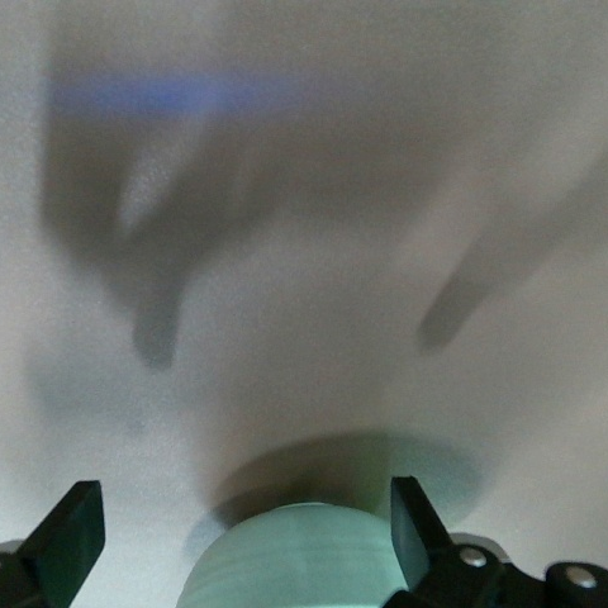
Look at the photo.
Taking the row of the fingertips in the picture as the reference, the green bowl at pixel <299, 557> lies below it.
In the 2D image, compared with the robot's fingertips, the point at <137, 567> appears lower.
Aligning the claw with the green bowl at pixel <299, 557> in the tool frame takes 1.8 cm to the right and 4.0 cm down.
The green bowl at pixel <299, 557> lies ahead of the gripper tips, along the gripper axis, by 2.0 cm.
